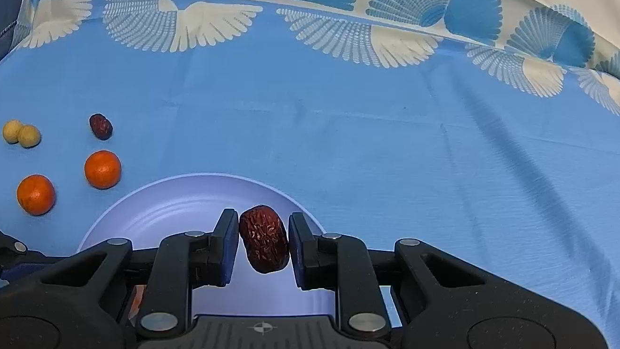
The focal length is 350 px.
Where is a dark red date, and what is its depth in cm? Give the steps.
Position in the image: (260, 225)
Edge pixels: (254, 207), (275, 271)
Span in pixels = sqrt((275 - 254)^2 + (271 - 207)^2) = 67 px
True span ≈ 2.6 cm
Distance from the camera = focal length * true span / span in pixels = 350 * 2.6 / 67 = 13.6 cm
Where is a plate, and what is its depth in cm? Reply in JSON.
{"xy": [176, 204], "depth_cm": 28.9}
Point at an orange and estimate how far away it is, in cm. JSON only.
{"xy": [103, 164], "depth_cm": 30.3}
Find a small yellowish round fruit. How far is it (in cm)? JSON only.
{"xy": [29, 136], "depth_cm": 32.7}
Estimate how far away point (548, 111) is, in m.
0.43
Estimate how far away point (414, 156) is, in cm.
35.5
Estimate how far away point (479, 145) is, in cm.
36.7
